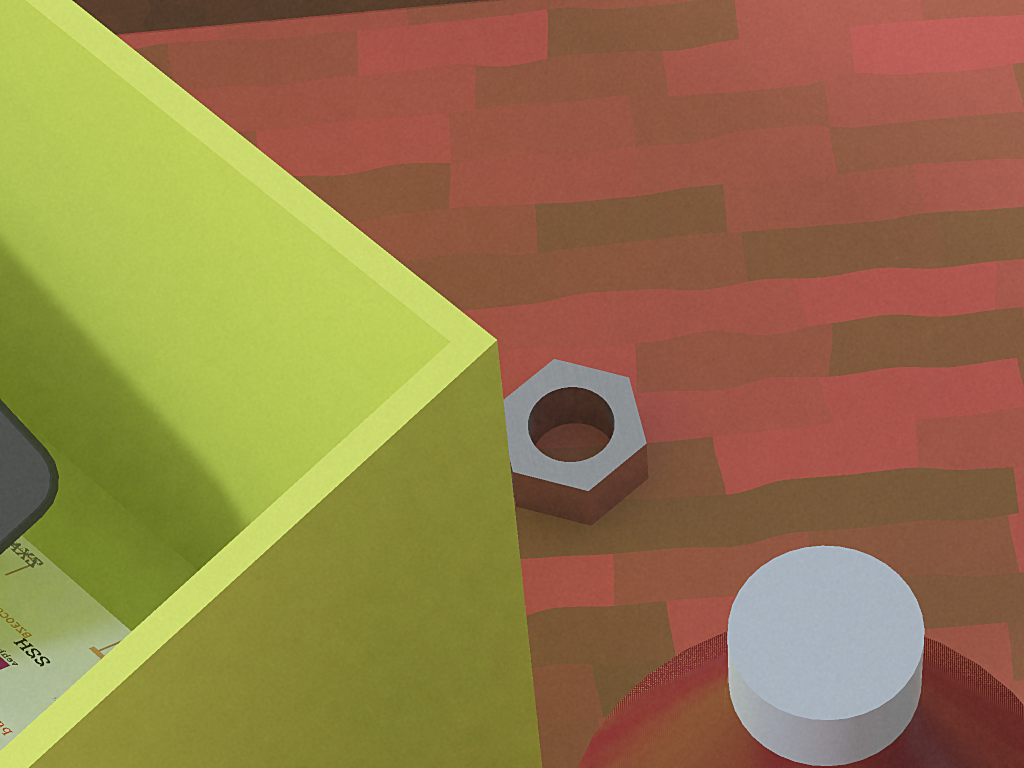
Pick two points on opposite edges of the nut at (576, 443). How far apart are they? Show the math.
Physical size ≈ 3.8 cm
Opposite edges: (568, 362), (585, 523)
Size in the image = √((585 - 568)² + (523 - 362)²) = 162 px
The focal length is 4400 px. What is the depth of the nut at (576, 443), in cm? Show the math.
Distance = focal length · physical size / size in the image = 4400 · 3.8 / 162 = 103.2 cm
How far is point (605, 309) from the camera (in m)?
1.069
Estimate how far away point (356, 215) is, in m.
1.087
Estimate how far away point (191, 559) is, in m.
1.032
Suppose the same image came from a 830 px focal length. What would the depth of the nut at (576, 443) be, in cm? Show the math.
Distance = focal length · physical size / size in the image = 830 · 3.8 / 162 = 19.5 cm
